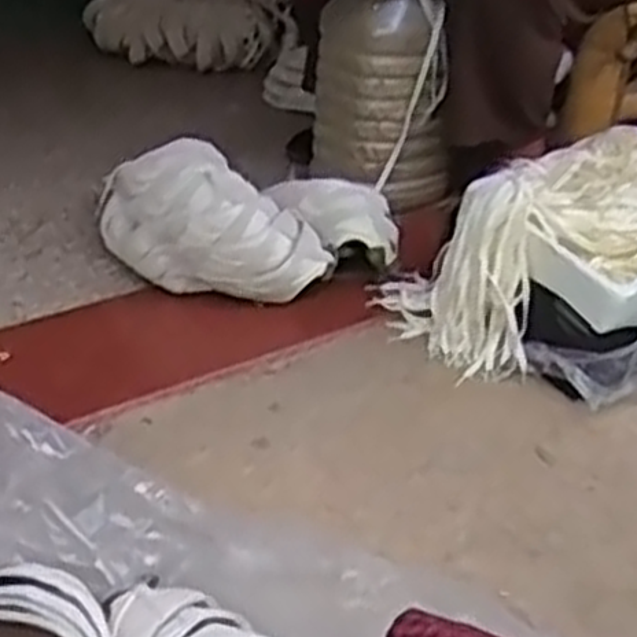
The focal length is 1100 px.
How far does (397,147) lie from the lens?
157.4 cm

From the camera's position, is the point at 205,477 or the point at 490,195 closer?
the point at 205,477

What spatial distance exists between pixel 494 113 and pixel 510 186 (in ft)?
0.998

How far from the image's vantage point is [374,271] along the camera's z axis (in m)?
1.434

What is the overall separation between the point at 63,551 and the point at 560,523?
533mm

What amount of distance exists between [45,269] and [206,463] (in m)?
0.446

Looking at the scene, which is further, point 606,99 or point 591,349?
point 606,99

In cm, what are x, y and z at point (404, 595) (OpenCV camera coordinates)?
(7.4, 24.1, 98.7)

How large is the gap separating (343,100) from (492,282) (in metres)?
0.409

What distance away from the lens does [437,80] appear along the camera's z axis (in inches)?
62.13

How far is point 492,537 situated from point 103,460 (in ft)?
1.342

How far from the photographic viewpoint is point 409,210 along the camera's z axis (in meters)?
1.715

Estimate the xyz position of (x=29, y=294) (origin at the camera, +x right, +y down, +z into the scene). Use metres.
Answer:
(-0.363, -0.030, 1.371)

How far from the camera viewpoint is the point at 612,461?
1.293 m

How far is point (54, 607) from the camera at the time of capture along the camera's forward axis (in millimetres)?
815

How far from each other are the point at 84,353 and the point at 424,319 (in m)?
0.426

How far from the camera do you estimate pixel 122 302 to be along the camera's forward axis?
52.75 inches

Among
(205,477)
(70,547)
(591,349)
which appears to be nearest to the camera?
(70,547)

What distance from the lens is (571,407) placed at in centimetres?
134.3

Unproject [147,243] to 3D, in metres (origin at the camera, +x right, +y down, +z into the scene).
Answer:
(-0.213, -0.093, 1.361)

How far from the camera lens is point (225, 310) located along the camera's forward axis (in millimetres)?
1377

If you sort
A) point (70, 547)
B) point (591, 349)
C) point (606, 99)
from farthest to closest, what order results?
1. point (606, 99)
2. point (591, 349)
3. point (70, 547)
